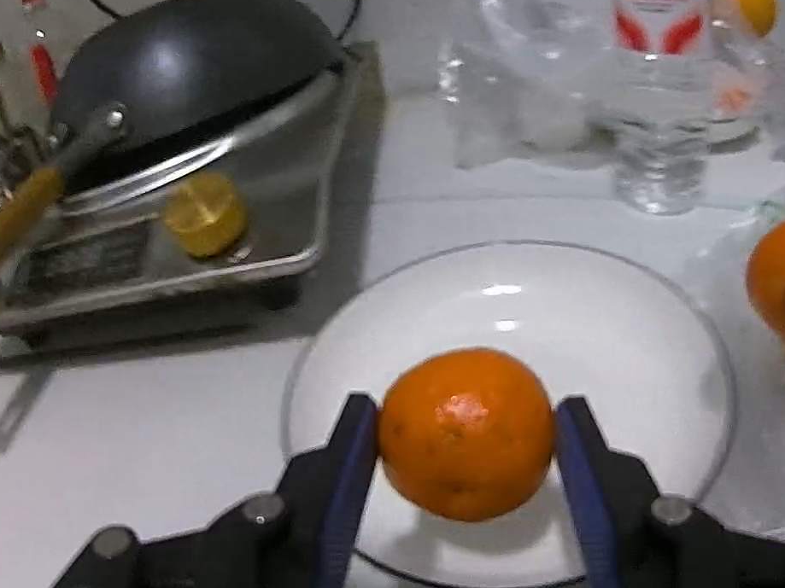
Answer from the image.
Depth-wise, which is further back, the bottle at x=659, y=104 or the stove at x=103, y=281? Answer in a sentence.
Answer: That's the bottle.
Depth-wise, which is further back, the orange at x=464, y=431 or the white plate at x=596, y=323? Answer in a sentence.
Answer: That's the white plate.
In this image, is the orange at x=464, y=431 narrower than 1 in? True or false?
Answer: False.
